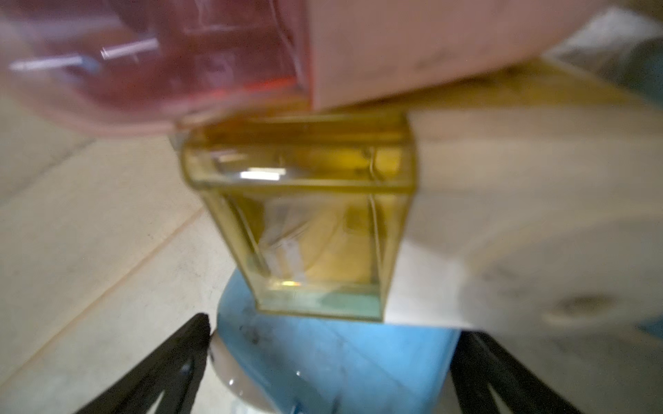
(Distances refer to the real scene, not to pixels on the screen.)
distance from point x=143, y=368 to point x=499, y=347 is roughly 4 inches
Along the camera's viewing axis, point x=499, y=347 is 3 inches out.
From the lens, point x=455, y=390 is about 4 inches away.
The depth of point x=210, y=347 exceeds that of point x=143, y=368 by 1 inch.
